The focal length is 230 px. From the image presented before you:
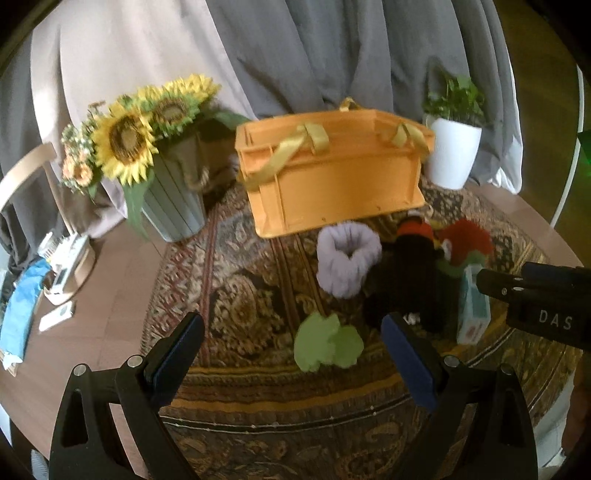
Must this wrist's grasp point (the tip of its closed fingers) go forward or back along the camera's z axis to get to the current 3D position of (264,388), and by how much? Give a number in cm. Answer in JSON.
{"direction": "forward", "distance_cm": 5.0}

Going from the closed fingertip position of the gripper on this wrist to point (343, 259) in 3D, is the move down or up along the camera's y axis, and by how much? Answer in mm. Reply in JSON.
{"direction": "up", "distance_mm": 26}

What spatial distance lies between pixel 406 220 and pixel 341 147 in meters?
0.12

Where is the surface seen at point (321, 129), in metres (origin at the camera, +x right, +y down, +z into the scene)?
(0.033, -0.141, 0.236)

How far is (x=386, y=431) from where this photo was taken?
135mm

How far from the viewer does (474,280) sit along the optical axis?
175mm

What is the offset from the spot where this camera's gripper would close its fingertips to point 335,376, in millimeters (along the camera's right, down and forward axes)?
(39, 81, 53)

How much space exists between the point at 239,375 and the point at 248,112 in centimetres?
49.6

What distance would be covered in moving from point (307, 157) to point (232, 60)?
13.84 inches

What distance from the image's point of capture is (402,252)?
0.711 feet

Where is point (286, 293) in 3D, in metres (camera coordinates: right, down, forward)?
(-0.008, 0.050, 0.261)

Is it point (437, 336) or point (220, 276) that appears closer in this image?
point (437, 336)

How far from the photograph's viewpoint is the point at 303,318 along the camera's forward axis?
0.23m

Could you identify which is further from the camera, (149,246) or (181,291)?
(149,246)

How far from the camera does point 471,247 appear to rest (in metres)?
0.20

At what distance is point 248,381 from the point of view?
0.19 meters

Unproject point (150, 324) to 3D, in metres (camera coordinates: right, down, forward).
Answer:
(-0.186, 0.096, 0.241)

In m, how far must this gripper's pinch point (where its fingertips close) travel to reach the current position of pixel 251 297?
0.14

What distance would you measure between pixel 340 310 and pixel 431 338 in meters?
0.11

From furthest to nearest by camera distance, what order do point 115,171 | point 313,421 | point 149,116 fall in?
1. point 115,171
2. point 149,116
3. point 313,421

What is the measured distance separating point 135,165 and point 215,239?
0.590 ft

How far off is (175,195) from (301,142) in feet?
0.67

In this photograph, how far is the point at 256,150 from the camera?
0.782 ft

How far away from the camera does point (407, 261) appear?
206mm

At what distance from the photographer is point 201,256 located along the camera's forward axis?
328 mm

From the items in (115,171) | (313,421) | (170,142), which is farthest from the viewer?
(170,142)

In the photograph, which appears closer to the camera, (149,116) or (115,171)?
(149,116)
